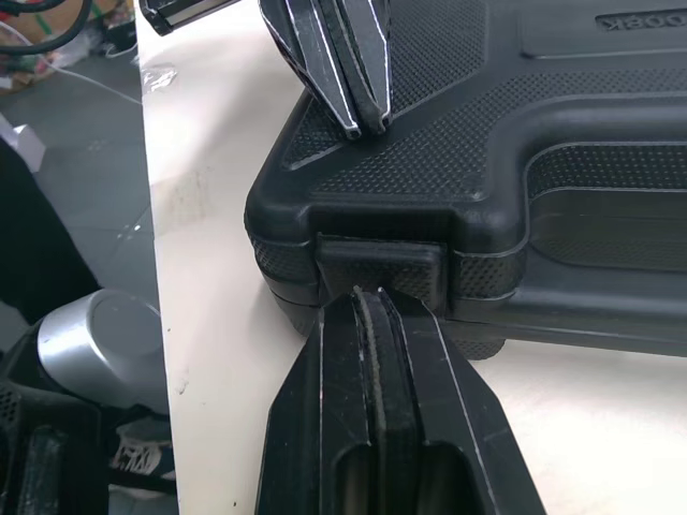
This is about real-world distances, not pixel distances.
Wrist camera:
How far do you reckon pixel (280,163) is from pixel (332,156)?
Answer:
0.6 in
Distance of pixel (549,476) from the lens?
Answer:
4.2 in
Taking pixel (295,367) as the reference, how far behind it is pixel (332,156) in depth?
Answer:
1.6 in
distance pixel (549,476) and the latch at pixel (379,254)
Answer:
2.9 in
Give me the depth of the latch at pixel (379,254).
Answer:
3.7 in
Which one is less deep in the scene, pixel (567,373) or pixel (359,195)?
Answer:
Pixel (359,195)
What's the z-distance of pixel (192,427) from the camera?
Answer:
5.4 in
